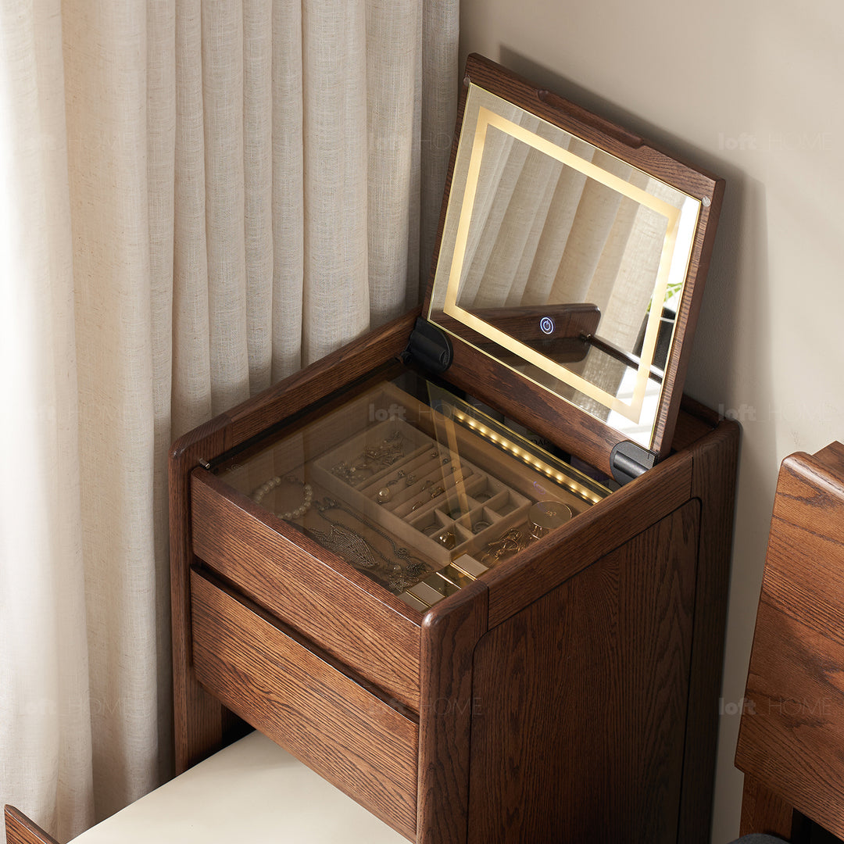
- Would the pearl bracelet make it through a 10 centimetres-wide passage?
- yes
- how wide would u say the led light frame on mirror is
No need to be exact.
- It measures about 26 centimetres.
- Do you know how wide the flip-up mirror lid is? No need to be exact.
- Just about 33 centimetres.
